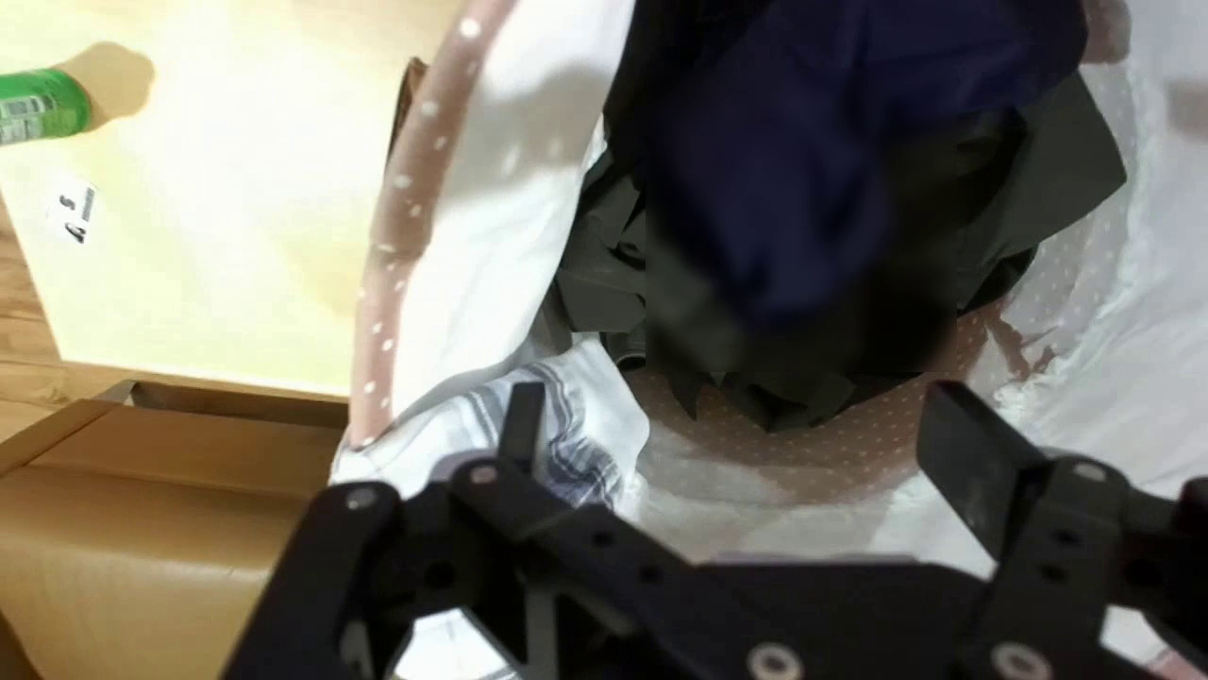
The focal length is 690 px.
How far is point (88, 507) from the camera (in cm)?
101.8
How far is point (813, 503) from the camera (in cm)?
45.8
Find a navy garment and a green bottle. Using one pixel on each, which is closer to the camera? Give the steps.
Navy garment: pixel (845, 76), depth: about 31.0 cm
Green bottle: pixel (43, 100), depth: about 67.2 cm
Compare the depths: 31.0 < 67.2
Closer: navy garment
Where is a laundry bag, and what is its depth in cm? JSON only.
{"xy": [1080, 352], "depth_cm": 35.6}
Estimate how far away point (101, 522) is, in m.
1.003
